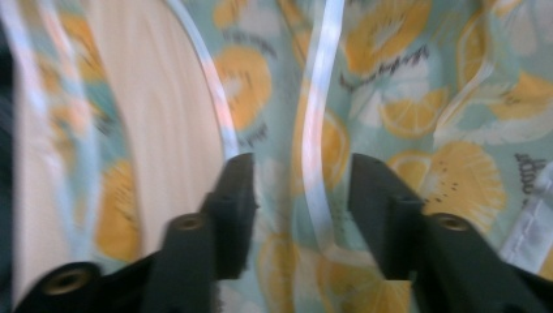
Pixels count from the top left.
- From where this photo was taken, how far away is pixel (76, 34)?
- I'd estimate 15.9cm.
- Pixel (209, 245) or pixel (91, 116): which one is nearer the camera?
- I'd say pixel (209, 245).
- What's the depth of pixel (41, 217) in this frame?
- Roughly 13.2cm from the viewpoint.
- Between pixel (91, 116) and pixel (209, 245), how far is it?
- 12.4cm or so.
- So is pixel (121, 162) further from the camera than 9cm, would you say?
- Yep
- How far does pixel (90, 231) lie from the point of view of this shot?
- 13.1cm, roughly.
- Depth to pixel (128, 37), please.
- Close to 15.9cm.
